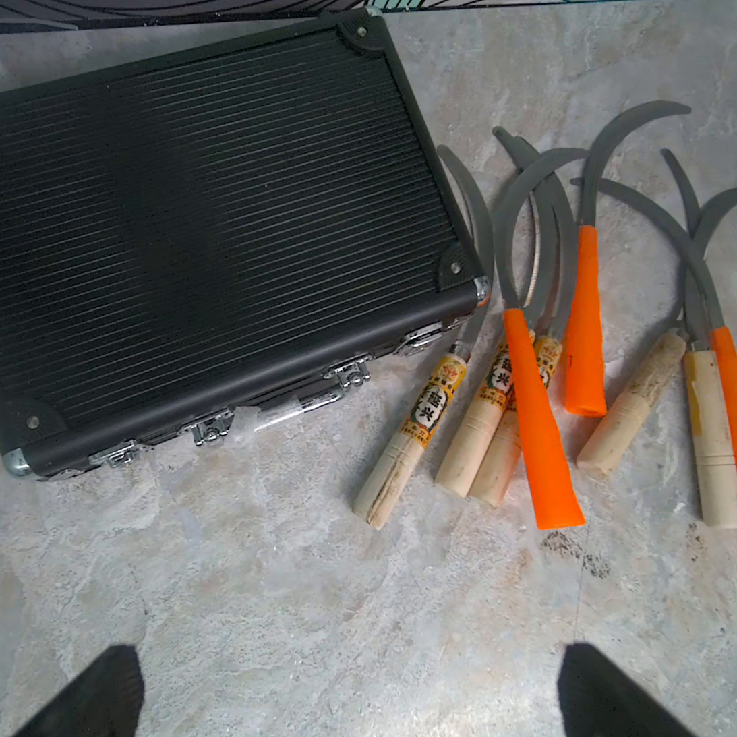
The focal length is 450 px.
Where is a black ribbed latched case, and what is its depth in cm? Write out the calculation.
Pixel: (197, 222)
Opposite edges: (149, 59), (254, 403)
Apparent size = √((254 - 149)² + (403 - 59)²) = 360 px
True size ≈ 20.7 cm
Depth = focal length × true size / apparent size = 450 × 20.7 / 360 = 25.9 cm
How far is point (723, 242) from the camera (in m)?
0.394
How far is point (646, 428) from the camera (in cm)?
36.1
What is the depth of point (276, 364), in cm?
26.4
